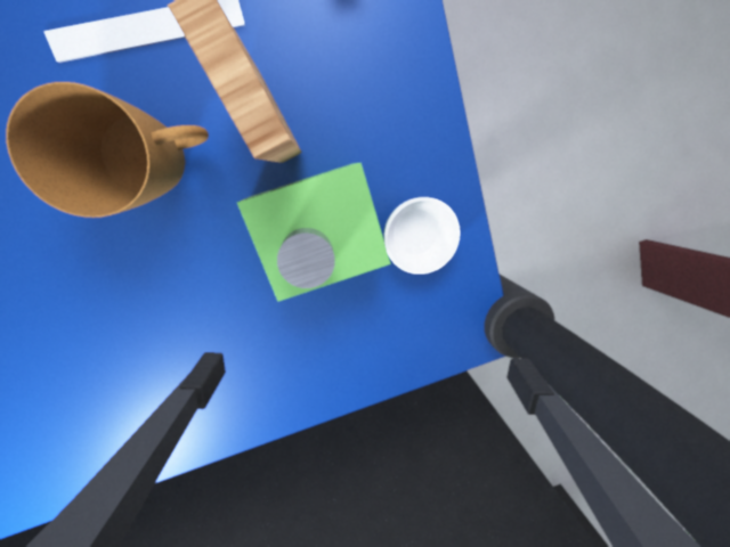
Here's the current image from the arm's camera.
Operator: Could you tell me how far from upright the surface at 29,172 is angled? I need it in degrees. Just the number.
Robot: 1
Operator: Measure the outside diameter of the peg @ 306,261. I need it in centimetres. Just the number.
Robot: 5.1
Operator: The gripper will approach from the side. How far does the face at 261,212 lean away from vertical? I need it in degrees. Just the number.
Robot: 90
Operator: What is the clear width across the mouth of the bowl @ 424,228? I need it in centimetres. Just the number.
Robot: 8.0
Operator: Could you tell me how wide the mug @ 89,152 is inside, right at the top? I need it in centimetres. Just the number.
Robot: 9.3
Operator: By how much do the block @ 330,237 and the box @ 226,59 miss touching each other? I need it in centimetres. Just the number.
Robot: 2.3
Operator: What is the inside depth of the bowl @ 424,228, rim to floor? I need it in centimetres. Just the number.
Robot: 2.7
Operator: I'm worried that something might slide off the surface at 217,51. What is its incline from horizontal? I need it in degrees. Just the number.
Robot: 0
